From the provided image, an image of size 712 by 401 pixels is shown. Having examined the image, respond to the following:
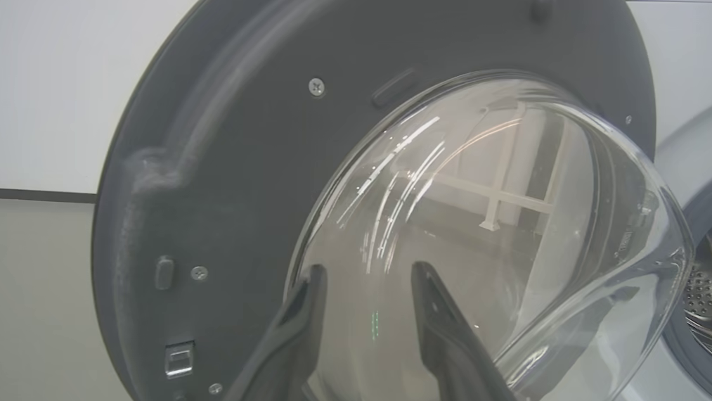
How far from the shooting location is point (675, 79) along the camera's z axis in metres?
0.338

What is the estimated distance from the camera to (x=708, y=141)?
0.333 meters

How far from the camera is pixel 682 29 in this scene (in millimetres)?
332

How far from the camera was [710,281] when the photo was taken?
0.355 metres

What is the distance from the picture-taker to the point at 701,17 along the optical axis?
1.053 feet

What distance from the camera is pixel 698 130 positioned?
1.108 feet

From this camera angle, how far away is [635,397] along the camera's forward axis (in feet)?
1.301

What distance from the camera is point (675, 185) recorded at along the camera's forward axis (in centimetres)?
35.6

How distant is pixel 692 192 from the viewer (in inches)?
13.60
